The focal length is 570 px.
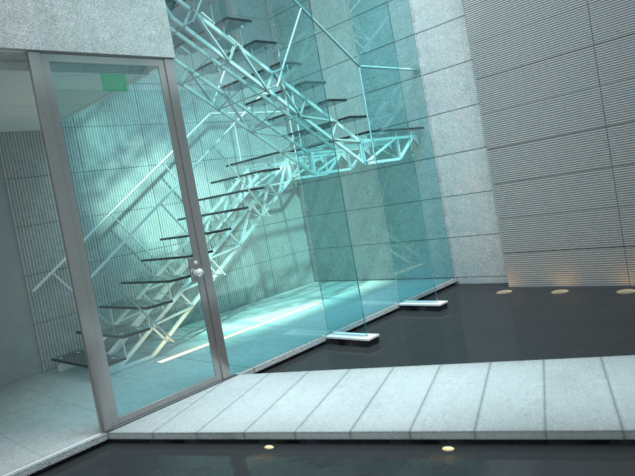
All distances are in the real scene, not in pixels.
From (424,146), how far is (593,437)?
12.1 ft

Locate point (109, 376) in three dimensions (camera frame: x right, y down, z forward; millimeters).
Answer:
(-1129, 751, 3124)

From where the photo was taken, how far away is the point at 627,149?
168 inches

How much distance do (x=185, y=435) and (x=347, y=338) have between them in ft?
5.12

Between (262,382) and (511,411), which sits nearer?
(511,411)

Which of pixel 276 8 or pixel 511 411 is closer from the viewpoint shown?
pixel 511 411

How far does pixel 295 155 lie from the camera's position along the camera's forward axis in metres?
4.25

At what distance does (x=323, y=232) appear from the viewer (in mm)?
4203

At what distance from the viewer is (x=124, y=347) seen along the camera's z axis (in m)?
3.20

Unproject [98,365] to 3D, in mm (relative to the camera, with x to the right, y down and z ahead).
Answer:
(-1171, 682, 3078)

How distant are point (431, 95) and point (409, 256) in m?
1.70

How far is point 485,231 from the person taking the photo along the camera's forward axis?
5.39m

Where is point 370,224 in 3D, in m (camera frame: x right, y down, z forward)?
(0.45, -0.12, 4.81)

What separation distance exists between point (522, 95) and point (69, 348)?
439 cm

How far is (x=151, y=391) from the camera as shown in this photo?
3.30 meters

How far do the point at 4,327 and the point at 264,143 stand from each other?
8.50 ft

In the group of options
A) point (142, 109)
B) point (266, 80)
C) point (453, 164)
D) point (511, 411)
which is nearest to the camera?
point (511, 411)

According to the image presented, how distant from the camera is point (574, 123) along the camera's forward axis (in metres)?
4.50

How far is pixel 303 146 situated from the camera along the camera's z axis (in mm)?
4187

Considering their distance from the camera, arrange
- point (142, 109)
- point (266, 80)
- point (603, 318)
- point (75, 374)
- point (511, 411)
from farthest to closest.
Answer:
point (75, 374), point (266, 80), point (603, 318), point (142, 109), point (511, 411)

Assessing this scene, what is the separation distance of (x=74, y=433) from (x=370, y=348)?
1915 mm

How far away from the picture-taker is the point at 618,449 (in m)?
2.14

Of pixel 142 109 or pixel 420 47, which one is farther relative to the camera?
pixel 420 47
